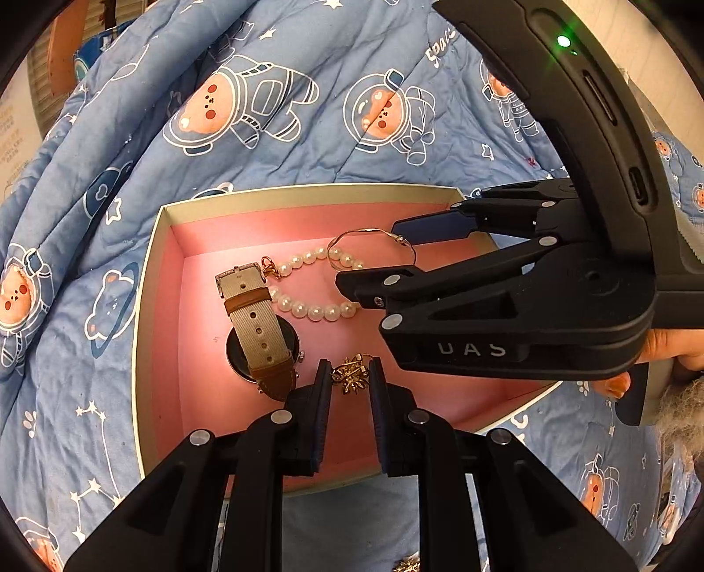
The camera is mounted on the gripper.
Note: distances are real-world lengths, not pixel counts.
> Please determine how far apart the spot at (504,269) and the spot at (330,326) are. Round it. Use a full sentence.
A string stretched from the spot at (504,269) to the spot at (330,326) would measure 0.10 m.
> Depth to the spot at (331,161), please. Round it. Use a full sentence.
The distance from the camera to the spot at (331,161) is 0.20 m.
> Between the spot at (235,278) and the spot at (504,269), which is further from where the shot was taken? Use a full sentence.
For the spot at (504,269) versus the spot at (235,278), the deeper object is the spot at (235,278).
> Say how far the spot at (235,278) is from the spot at (362,111). Round it. Use a full sentence.
Measured point to point, the spot at (235,278) and the spot at (362,111) are 0.18 m apart.
> How distant is the spot at (331,161) from the spot at (506,450)? Round it. Use a full sentence.
The straight-line distance between the spot at (506,450) and the spot at (331,161) is 0.22 m.
> Which one is less deep in the scene, the spot at (362,111) or the spot at (330,326)? Use a full sentence.
Comparing the spot at (362,111) and the spot at (330,326), the smaller distance from the camera belongs to the spot at (330,326).
> How far off is the spot at (506,450) from whoever took this picture? Round it. Use a full sentence.
In camera coordinates, the spot at (506,450) has a depth of 0.06 m.
